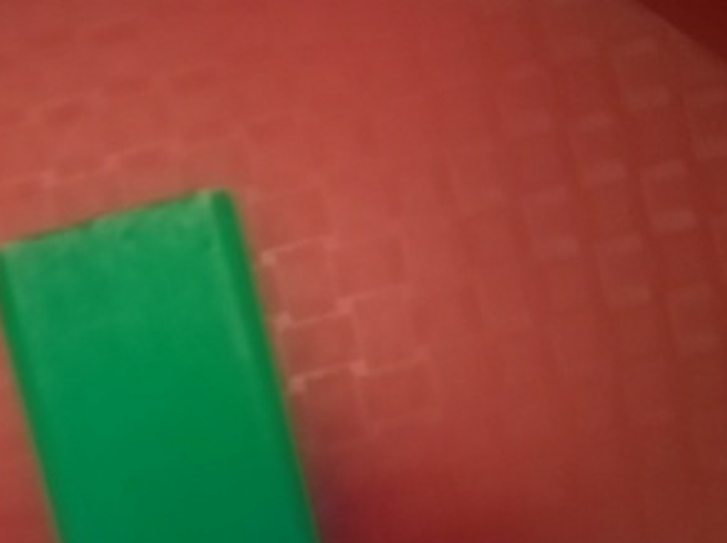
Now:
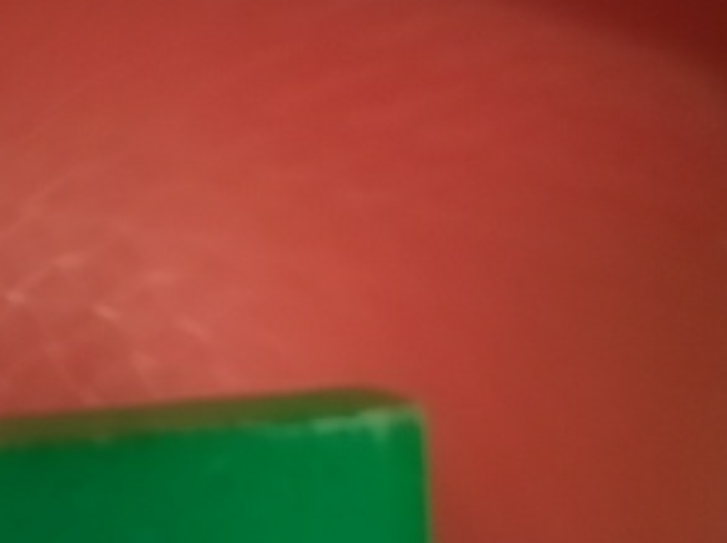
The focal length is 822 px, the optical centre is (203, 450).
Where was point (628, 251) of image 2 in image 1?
out of view
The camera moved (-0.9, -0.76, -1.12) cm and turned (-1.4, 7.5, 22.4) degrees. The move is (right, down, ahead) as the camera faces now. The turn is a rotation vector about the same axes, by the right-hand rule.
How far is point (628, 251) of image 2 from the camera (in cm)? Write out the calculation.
Match in image 1: out of view, so can't triangulate
Depth by eye ≈ 11.5 cm
